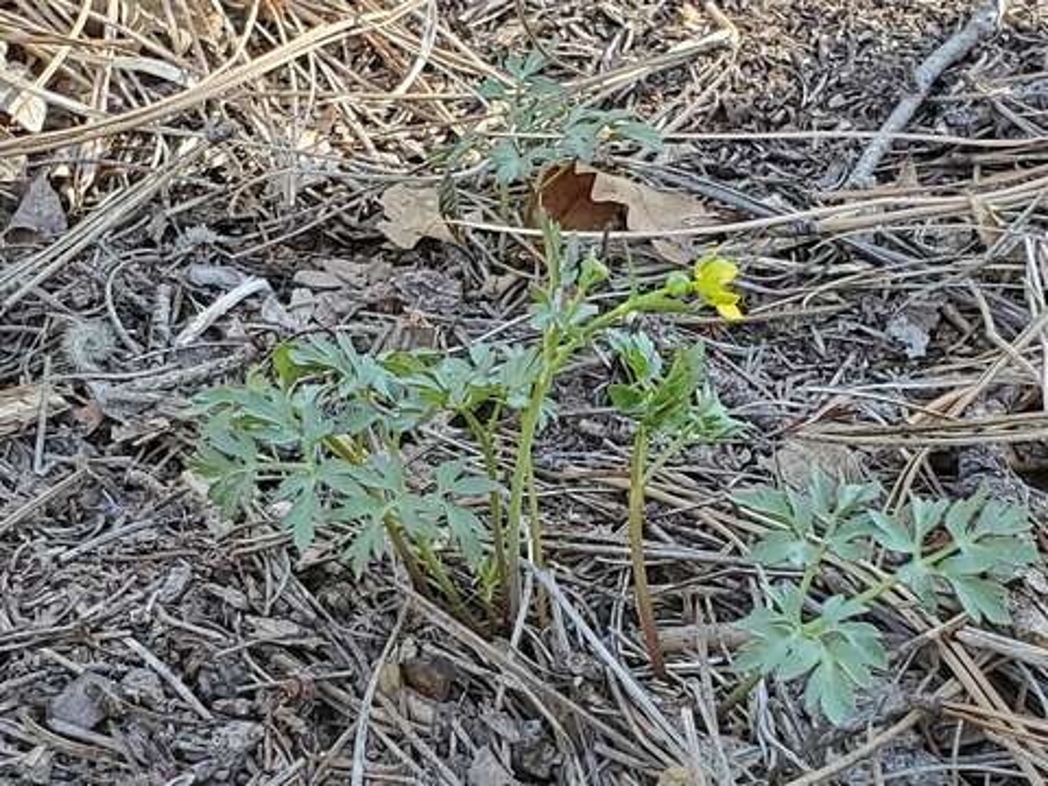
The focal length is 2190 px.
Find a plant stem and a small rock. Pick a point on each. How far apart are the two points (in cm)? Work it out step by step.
Plant stem: pixel (640, 551), depth: about 49.0 cm
Small rock: pixel (84, 701), depth: about 49.4 cm
Offset in the image plane: about 13.0 cm
Depth offset = 49.4 - 49.0 = 0.4 cm
Straight-line distance = sqrt(offset in the image plane^2 + depth offset^2) = sqrt(13.0^2 + 0.4^2) = 13.0 cm
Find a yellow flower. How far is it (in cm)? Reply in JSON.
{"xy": [717, 287], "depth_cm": 45.5}
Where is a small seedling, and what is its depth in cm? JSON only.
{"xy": [387, 409], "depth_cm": 49.6}
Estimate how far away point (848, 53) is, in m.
0.756
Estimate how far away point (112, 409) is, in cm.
58.4
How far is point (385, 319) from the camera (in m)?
0.629
